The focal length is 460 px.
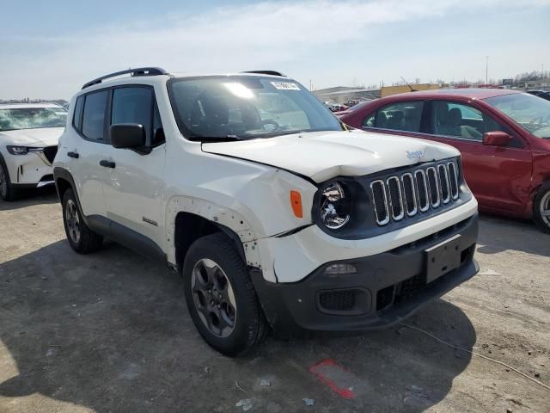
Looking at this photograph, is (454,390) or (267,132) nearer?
(454,390)

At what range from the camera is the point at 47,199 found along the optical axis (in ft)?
28.7

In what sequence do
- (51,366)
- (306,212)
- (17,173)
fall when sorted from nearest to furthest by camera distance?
(306,212)
(51,366)
(17,173)

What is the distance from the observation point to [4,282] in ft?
15.4

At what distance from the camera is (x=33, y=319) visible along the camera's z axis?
3830mm

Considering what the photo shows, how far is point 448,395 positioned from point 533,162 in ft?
12.3

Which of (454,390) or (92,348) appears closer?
(454,390)

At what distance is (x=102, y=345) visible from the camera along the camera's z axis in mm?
3367

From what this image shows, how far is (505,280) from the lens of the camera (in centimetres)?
411

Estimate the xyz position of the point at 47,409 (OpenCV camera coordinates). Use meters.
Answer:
(-1.32, 1.17, 2.70)

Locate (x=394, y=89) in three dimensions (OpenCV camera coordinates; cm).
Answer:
(809, -792, 3158)

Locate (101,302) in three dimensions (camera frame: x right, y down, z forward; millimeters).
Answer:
(-1538, 851, 4125)

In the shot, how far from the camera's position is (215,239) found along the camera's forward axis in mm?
2918

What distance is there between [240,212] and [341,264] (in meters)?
0.64

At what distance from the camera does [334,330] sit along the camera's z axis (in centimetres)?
254

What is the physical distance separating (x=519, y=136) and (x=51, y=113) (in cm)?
902

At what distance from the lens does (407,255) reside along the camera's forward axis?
2607 mm

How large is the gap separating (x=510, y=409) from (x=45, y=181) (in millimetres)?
8091

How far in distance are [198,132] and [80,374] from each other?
1.81m

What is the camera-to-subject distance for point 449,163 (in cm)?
326

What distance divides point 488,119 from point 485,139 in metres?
0.42

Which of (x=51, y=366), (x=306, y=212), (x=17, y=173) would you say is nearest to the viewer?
(x=306, y=212)

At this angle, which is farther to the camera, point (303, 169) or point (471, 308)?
point (471, 308)
